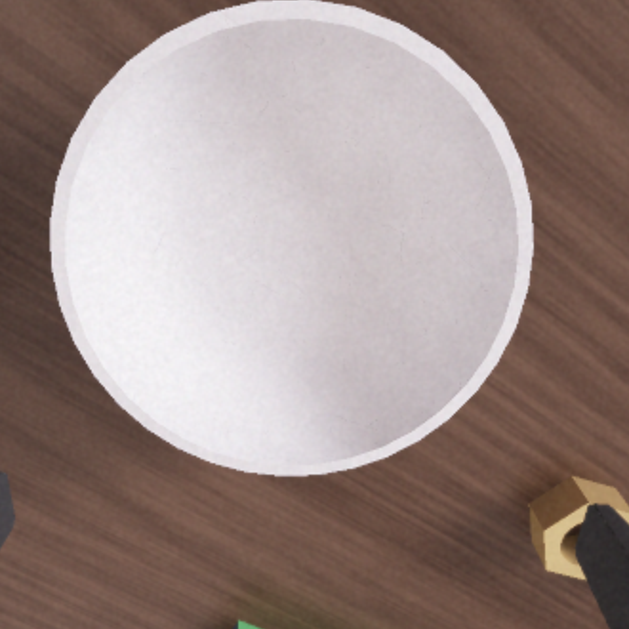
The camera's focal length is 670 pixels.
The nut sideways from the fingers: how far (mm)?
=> right 74
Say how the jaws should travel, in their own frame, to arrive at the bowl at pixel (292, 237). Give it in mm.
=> left 3, up 30, forward 68
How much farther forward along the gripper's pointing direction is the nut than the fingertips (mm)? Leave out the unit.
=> 63
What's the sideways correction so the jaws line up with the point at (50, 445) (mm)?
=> left 72
